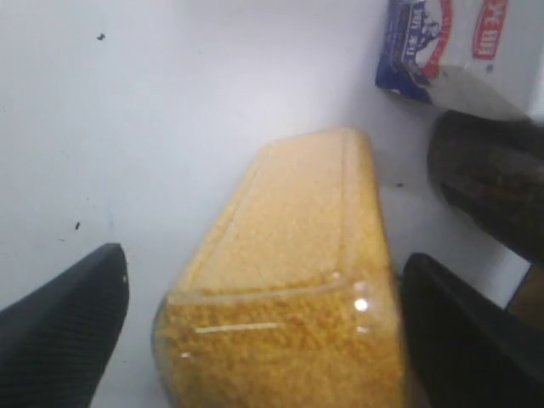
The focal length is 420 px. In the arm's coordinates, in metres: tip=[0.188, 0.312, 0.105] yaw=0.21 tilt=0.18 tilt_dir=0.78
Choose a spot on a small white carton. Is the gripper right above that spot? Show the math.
Small white carton: pixel (442, 42)
Spot straight below the gripper: (236, 194)
Offset right in the image ≈ 0.065 m
Offset up in the image ≈ 0.073 m
Image right, in the arm's axes = (cos(yaw), sin(yaw)) = (cos(0.21), sin(0.21)) = (0.978, 0.208)
Image up, in the arm's axes = (-sin(yaw), cos(yaw)) = (-0.208, 0.978)
Move = offset right × image right + offset up × image up = 0.065 × (0.978, 0.208) + 0.073 × (-0.208, 0.978) = (0.048, 0.085) m
Goal = tip + move = (0.188, 0.312) + (0.048, 0.085) = (0.236, 0.397) m
Length of the move = √(0.048² + 0.085²) = 0.098 m
Lined up (within 0.02 m)? 0.098 ≥ 0.02, so no
